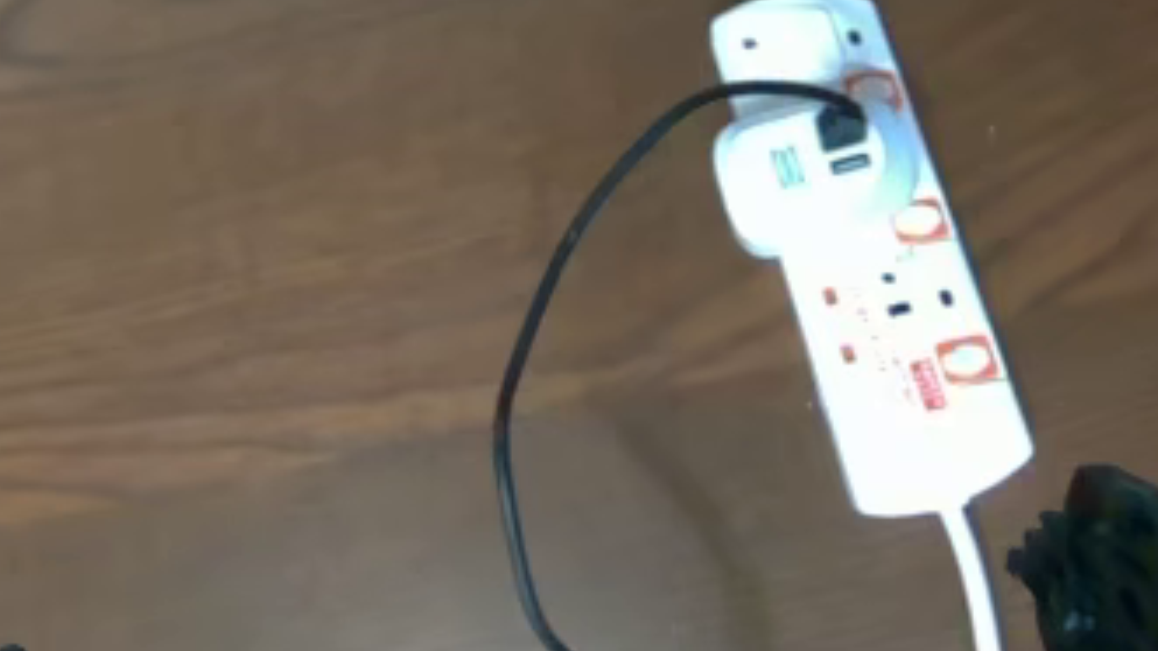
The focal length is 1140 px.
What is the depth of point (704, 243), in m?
0.473
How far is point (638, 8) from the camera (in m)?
0.509
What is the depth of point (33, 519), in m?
0.516
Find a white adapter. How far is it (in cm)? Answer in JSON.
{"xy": [834, 194], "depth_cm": 41.0}
